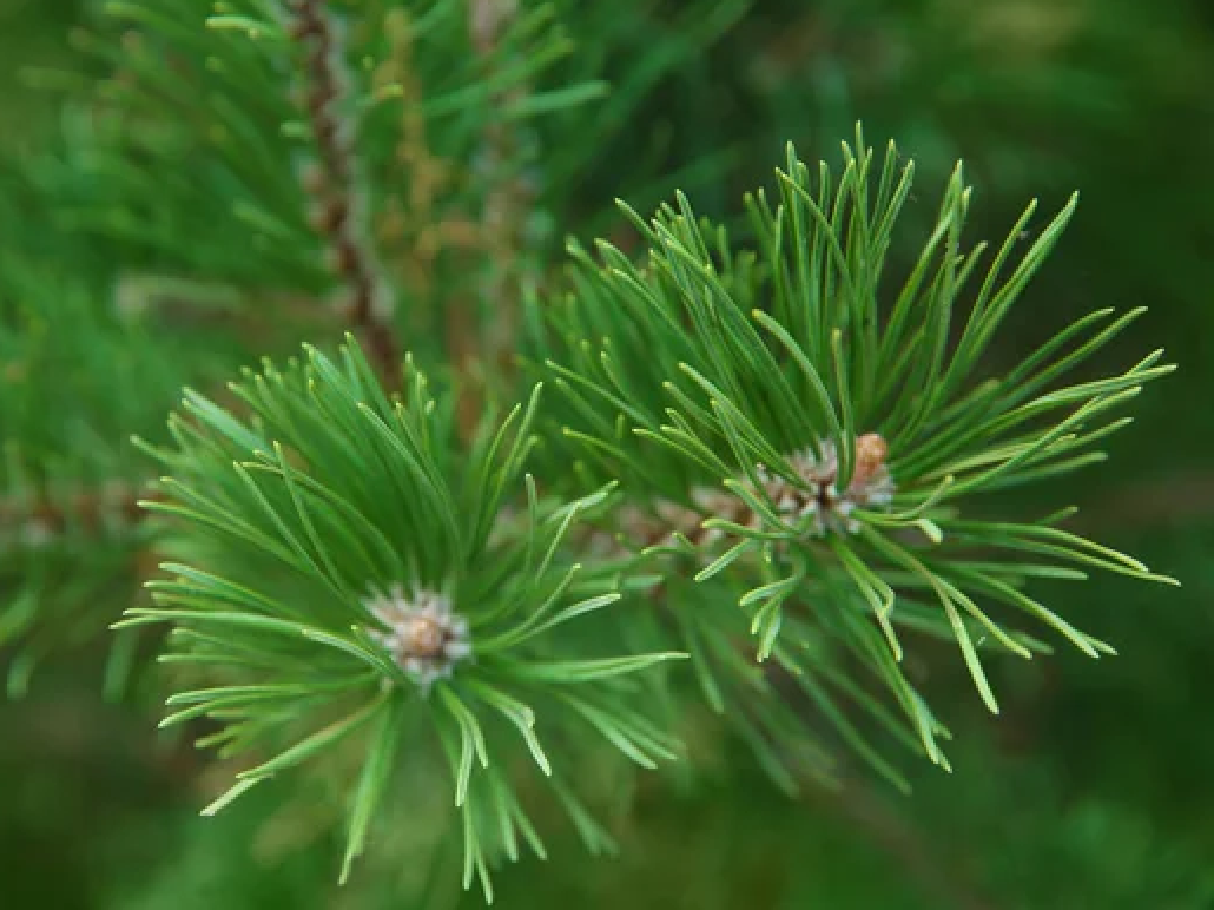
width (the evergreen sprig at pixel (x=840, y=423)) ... 0.090 m
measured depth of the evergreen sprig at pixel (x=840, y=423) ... 0.289 m
